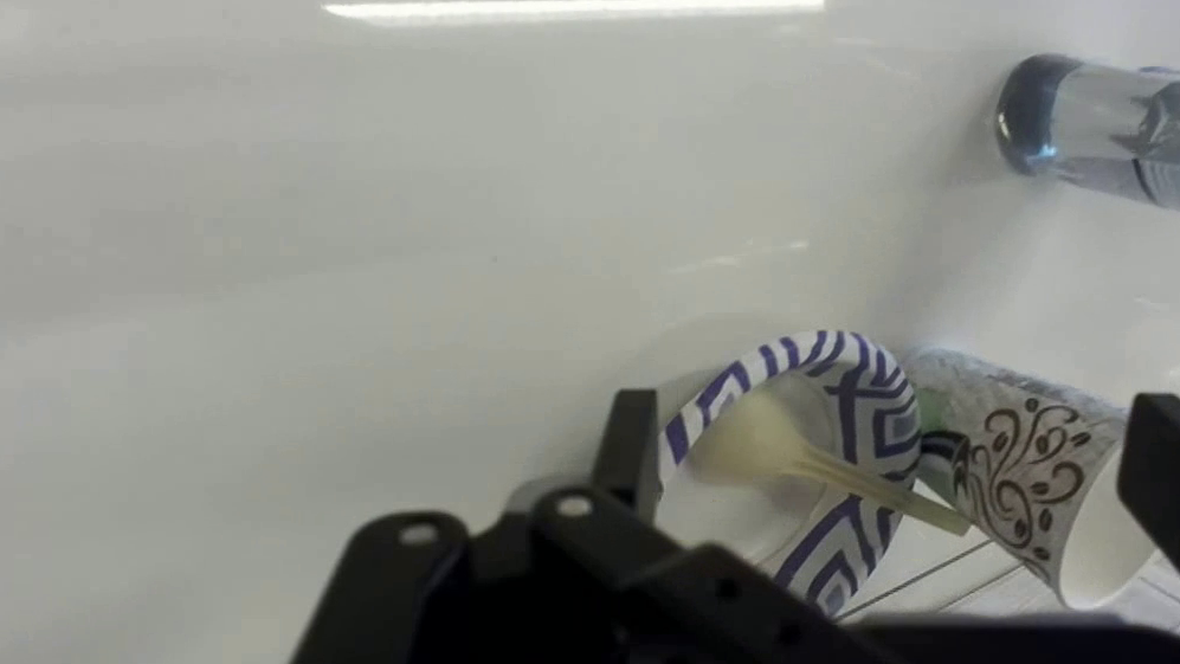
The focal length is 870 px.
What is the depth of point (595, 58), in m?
0.27
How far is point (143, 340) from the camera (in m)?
0.22
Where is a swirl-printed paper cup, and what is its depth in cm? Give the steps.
Position in the image: (1023, 437)
Edge pixels: (919, 354), (1150, 556)
Span in the image = √((1150 − 919)² + (556 − 354)²) = 307 px
True span ≈ 12.5 cm
Distance from the camera = focal length × true span ÷ span in the image = 870 × 12.5 ÷ 307 = 35.4 cm
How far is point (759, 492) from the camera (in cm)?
37.9
